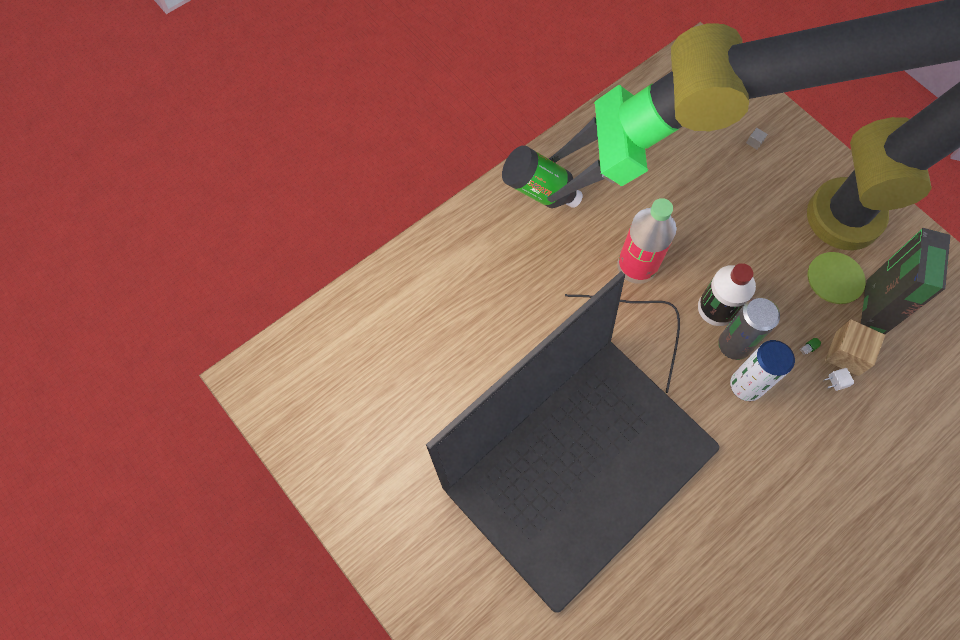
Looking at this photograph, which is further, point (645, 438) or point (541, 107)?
point (541, 107)

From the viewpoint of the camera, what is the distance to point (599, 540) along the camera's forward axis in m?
1.145

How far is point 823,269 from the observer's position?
131.9 centimetres

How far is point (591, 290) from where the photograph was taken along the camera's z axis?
130.6 centimetres

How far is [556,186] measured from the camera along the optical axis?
4.125ft

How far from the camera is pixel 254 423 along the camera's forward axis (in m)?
1.217

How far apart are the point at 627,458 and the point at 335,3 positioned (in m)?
2.084

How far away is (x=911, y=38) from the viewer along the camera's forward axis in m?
0.949

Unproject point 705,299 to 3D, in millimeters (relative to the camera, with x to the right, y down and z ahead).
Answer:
(353, -32, 1254)

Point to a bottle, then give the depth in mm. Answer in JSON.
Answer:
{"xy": [647, 242], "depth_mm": 1188}

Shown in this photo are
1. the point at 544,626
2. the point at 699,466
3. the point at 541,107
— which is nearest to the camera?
the point at 544,626

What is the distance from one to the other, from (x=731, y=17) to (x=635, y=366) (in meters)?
1.897

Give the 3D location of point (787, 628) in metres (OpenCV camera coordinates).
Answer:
(0.427, 0.428, 1.114)

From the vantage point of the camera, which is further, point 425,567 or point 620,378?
point 620,378

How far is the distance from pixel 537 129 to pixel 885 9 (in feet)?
4.211

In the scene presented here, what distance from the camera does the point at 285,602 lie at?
1972mm

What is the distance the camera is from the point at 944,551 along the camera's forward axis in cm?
115.5

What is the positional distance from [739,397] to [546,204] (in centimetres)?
42.5
